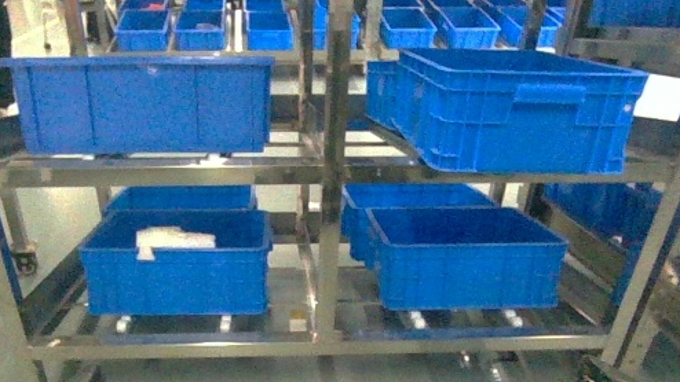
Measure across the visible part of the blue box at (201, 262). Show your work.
Physical size ≈ 40.5 cm
Endpoints: (83, 262), (266, 262)
Size in the image = 266 - 83 = 183 px
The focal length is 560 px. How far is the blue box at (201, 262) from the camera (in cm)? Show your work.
Distance from the camera = focal length × physical size / size in the image = 560 × 40.5 / 183 = 123.9 cm
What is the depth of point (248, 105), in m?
1.003
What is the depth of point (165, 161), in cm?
102.4
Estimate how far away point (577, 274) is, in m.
1.435
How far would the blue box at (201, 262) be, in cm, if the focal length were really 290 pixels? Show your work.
Distance from the camera = focal length × physical size / size in the image = 290 × 40.5 / 183 = 64.2 cm
